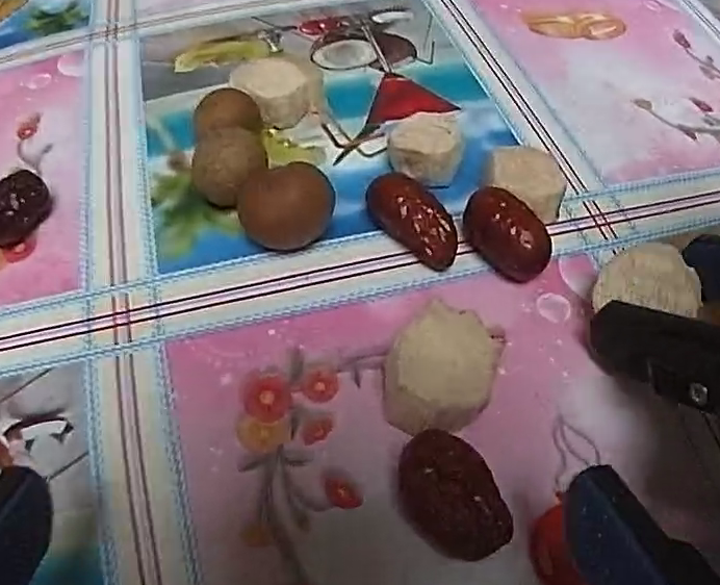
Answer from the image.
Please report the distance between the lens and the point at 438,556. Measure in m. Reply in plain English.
In camera coordinates, the point at 438,556 has a depth of 0.13 metres.
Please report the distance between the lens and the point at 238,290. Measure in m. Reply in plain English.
In camera coordinates, the point at 238,290 has a depth of 0.17 metres.
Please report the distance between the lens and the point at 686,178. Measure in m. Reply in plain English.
In camera coordinates, the point at 686,178 has a depth of 0.20 metres.
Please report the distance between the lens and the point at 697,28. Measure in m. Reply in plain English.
In camera coordinates, the point at 697,28 has a depth of 0.27 metres.
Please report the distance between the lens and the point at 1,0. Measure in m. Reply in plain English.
In camera coordinates, the point at 1,0 has a depth of 0.27 metres.
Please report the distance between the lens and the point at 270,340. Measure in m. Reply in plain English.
In camera coordinates, the point at 270,340 has a depth of 0.16 metres.
